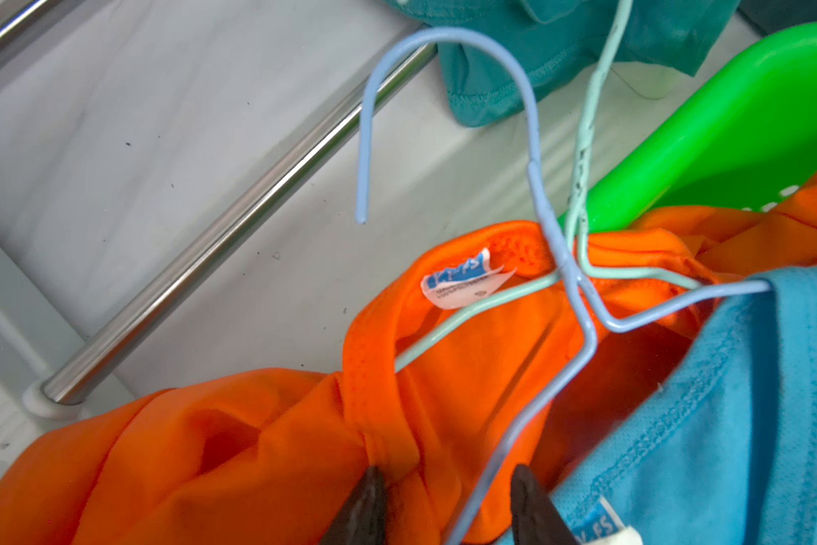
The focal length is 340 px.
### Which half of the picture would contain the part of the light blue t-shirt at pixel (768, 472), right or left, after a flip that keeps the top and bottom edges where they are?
left

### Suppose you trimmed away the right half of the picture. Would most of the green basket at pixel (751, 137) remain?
no

